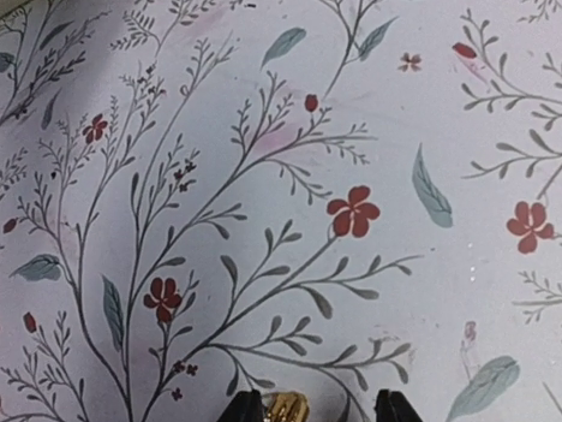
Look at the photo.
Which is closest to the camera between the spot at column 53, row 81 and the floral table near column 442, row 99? The floral table near column 442, row 99.
